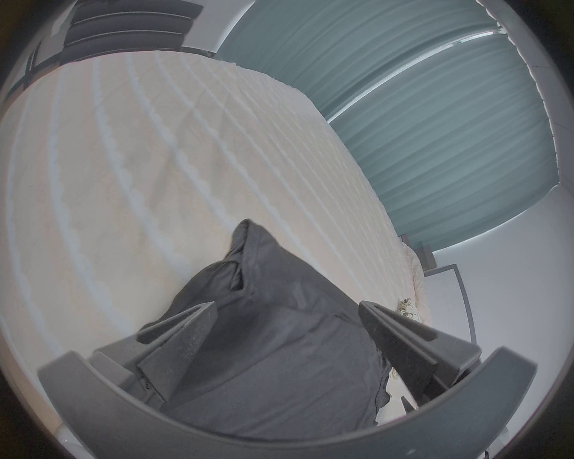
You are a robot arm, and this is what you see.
Prompt: Quick one: the spot at (x=406, y=292) nearer the lens than the spot at (x=312, y=292)?
Response: no

Prompt: How far off is the spot at (x=185, y=302) from whoever took this picture (inches)? Reply in plain English.
Response: 4.7 in.

Prompt: Does the spot at (x=237, y=346) fall at a range of less than 2 in from the camera?
Response: no

